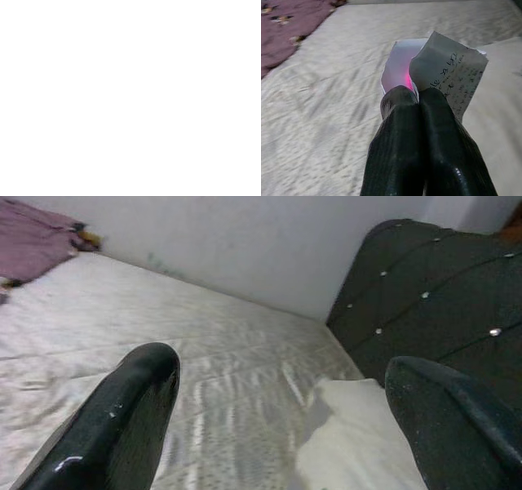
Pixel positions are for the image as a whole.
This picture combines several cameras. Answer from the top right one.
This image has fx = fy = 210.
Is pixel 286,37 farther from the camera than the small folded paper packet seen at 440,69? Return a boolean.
true
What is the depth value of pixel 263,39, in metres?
I'd say 1.071m.
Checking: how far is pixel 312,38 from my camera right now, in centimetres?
Somewhere near 105.8cm.
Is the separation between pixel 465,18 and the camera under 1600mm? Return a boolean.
true
